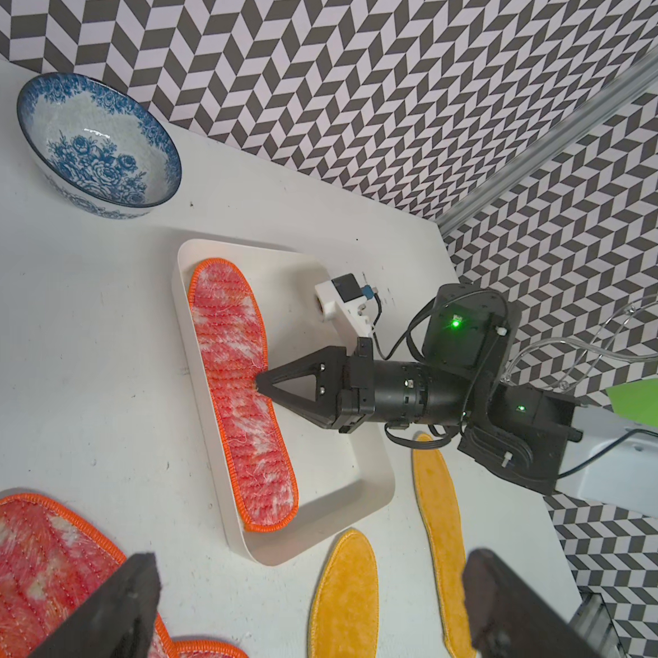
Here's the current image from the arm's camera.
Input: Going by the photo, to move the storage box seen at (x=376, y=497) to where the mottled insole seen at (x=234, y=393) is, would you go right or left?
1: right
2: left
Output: 2
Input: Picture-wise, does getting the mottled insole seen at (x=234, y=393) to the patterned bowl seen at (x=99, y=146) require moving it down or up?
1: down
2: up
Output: 2
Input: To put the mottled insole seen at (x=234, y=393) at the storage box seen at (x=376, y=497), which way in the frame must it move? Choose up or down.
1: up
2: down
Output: 2
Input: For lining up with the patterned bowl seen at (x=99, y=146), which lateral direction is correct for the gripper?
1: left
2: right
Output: 1
